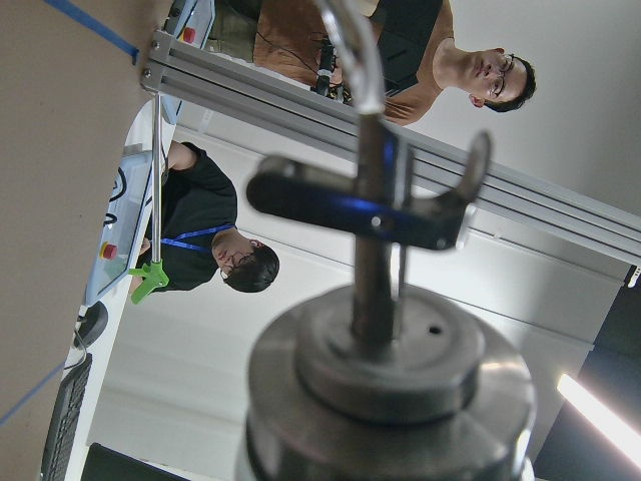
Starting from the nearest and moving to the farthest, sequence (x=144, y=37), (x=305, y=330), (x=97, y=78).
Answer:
(x=305, y=330)
(x=97, y=78)
(x=144, y=37)

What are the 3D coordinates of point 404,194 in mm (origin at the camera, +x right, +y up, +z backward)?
(24, 13, -137)

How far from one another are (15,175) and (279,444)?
33.1 cm

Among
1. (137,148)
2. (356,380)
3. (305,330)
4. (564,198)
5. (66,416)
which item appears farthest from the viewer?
(66,416)

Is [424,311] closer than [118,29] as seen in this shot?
Yes

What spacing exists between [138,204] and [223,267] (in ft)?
2.506

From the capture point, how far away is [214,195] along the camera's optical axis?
1.680m

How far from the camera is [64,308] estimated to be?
54.8cm

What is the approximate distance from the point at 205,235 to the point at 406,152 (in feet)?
5.421

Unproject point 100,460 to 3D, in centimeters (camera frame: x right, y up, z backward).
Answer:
(-36.4, -36.5, -76.0)

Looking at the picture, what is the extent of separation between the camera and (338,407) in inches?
5.24

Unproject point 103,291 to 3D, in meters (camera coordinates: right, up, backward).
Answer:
(-0.439, -0.105, -0.932)

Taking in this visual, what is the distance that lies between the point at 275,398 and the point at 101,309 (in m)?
0.978

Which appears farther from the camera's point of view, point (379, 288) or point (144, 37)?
point (144, 37)

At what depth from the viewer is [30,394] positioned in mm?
531

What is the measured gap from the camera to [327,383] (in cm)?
13.6

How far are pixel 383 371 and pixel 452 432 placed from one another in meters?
0.025

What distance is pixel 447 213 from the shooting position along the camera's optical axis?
143 millimetres

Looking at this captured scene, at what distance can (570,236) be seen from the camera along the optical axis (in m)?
0.630

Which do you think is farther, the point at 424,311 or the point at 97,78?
the point at 97,78

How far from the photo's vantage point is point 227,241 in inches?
69.00

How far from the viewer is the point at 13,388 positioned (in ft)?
1.570

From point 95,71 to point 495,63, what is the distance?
145.7 cm
